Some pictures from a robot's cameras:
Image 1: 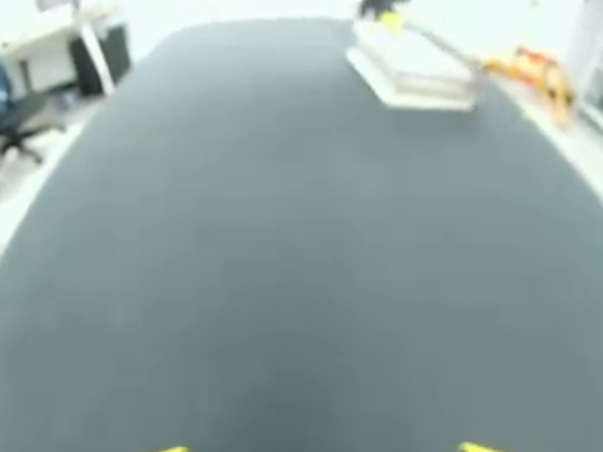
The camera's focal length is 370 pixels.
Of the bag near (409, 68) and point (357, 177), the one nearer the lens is point (357, 177).
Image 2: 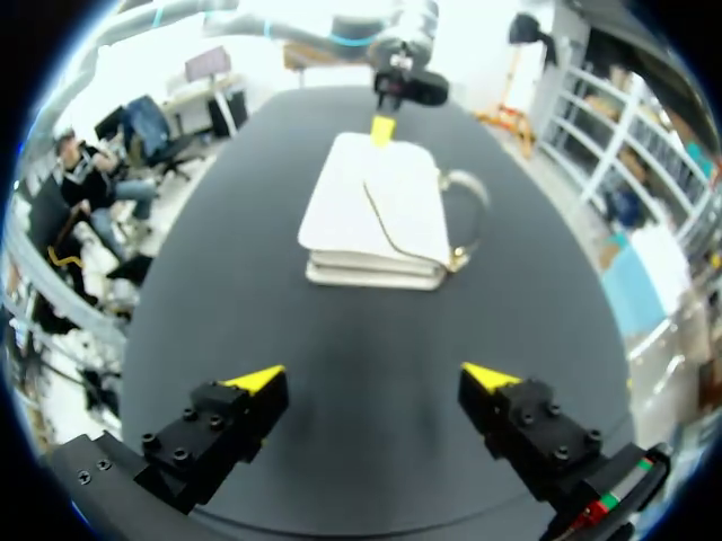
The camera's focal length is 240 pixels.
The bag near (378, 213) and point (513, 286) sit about 180 mm from each other.
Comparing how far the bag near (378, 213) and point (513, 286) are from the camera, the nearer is the bag near (378, 213).
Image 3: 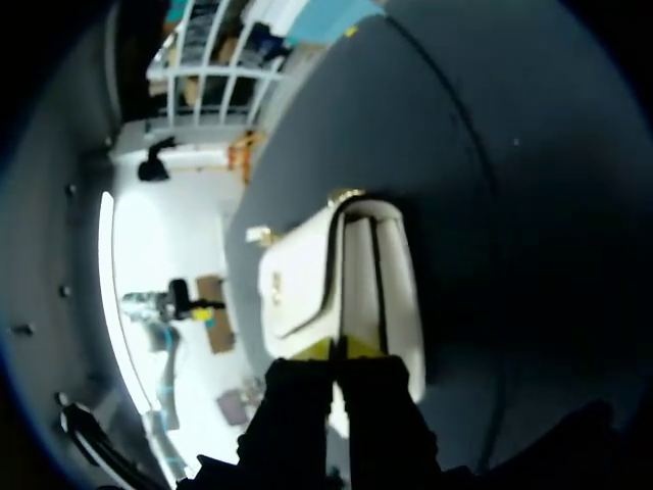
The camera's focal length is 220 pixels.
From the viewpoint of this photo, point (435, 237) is 123 mm away.
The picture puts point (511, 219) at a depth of 82 mm.
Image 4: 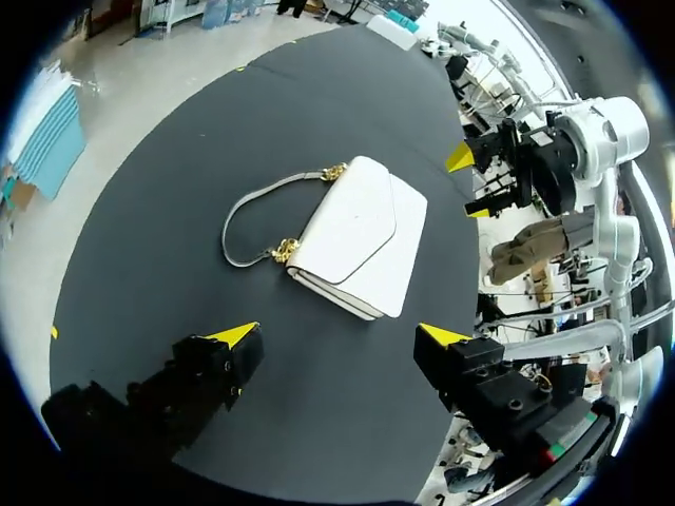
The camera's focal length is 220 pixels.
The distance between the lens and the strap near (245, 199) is 272 mm.
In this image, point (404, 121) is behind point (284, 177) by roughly 204 mm.
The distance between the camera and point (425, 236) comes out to 400 mm.
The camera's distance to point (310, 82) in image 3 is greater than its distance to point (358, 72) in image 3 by 66 mm.
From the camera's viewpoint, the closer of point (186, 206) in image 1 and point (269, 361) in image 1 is point (269, 361) in image 1.
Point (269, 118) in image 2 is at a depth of 502 mm.
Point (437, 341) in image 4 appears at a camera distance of 89 mm.
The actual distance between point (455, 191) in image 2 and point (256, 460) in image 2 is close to 413 mm.
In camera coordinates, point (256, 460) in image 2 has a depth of 139 mm.
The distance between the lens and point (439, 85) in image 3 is 95 mm.
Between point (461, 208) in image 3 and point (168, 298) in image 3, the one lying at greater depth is point (168, 298) in image 3.
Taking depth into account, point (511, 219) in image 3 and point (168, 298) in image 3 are 644 mm apart.
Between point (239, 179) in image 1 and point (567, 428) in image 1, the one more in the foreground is point (567, 428) in image 1.
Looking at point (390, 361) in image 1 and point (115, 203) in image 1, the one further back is point (115, 203) in image 1.
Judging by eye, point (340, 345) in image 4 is 274 mm from the camera.
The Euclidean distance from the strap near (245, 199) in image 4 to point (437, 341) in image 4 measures 271 mm.
